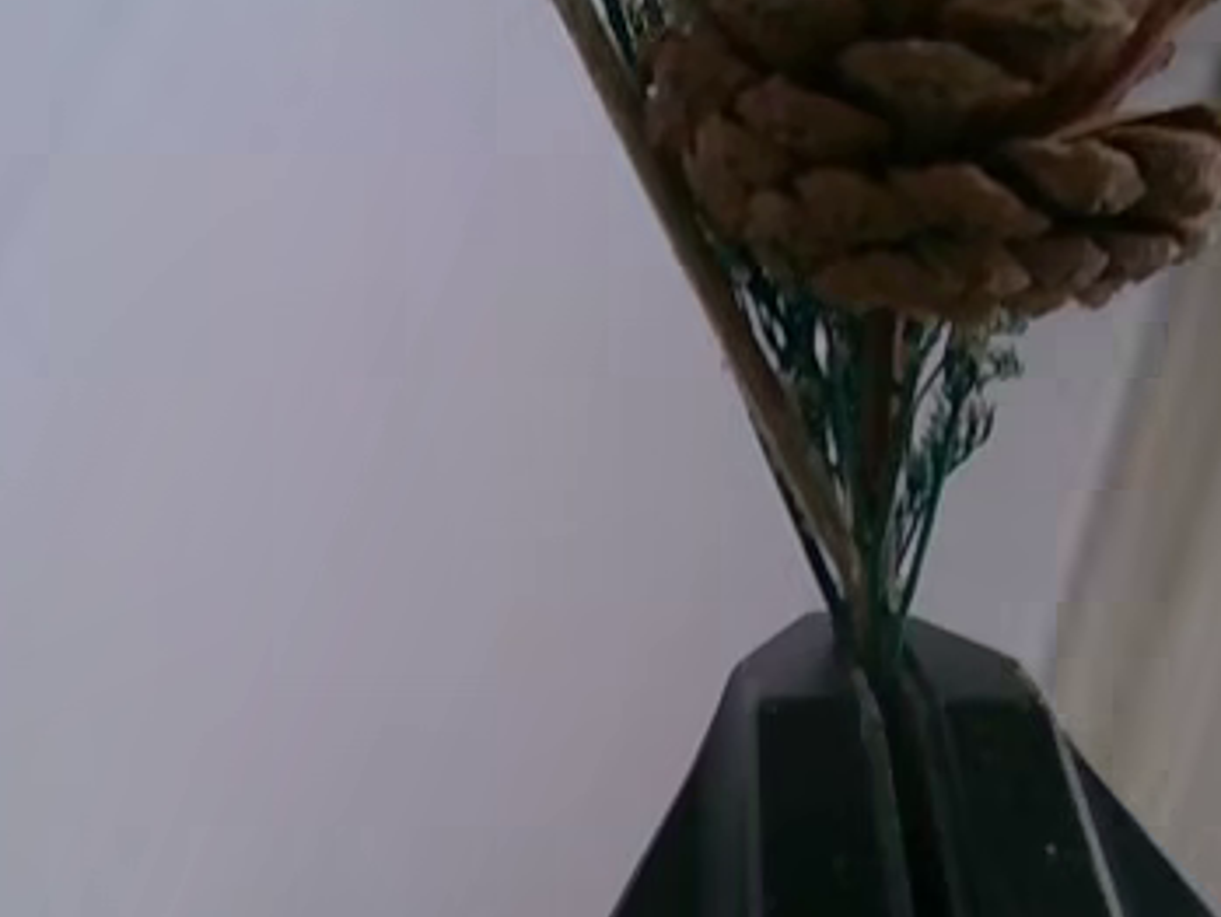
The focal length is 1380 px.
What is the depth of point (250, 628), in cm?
79.2
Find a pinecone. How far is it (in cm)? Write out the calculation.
Location: (925, 5)
Opposite edges: (669, 14), (1187, 14)
Size in pixels = 1187 - 669 = 518 px
Real size: about 3.5 cm
Depth = focal length * real size / size in pixels = 1380 * 3.5 / 518 = 9.3 cm
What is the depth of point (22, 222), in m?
0.585
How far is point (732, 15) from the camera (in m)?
0.090
